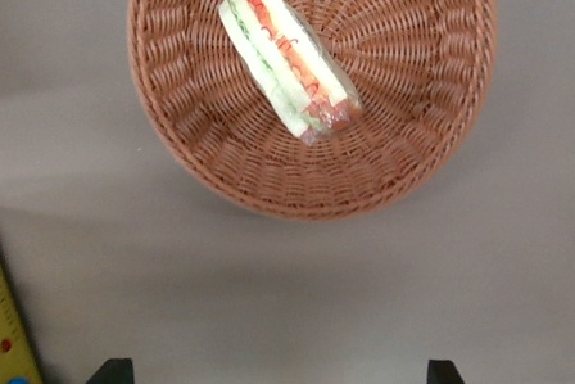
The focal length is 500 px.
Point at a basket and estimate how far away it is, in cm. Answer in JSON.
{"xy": [421, 123], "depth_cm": 45.5}
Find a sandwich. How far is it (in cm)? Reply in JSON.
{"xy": [289, 54], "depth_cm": 35.9}
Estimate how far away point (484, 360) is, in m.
0.591
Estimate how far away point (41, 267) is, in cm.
53.9
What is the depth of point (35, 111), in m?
0.471
